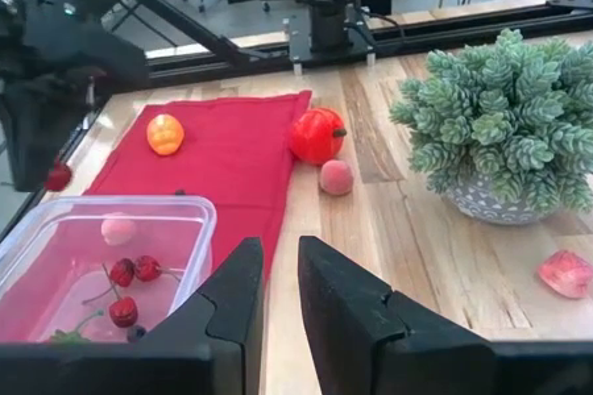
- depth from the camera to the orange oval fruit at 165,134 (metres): 0.51
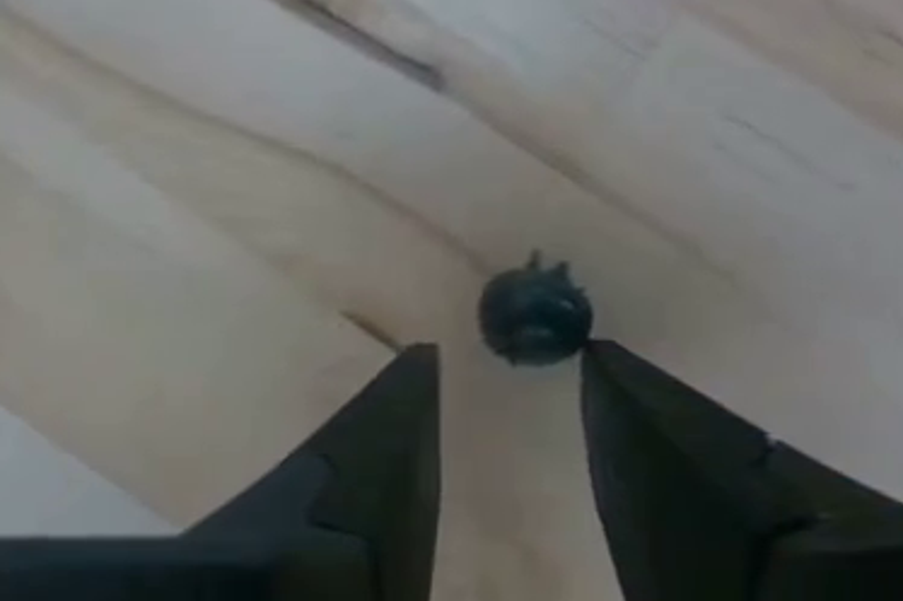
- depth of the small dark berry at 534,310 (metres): 0.11
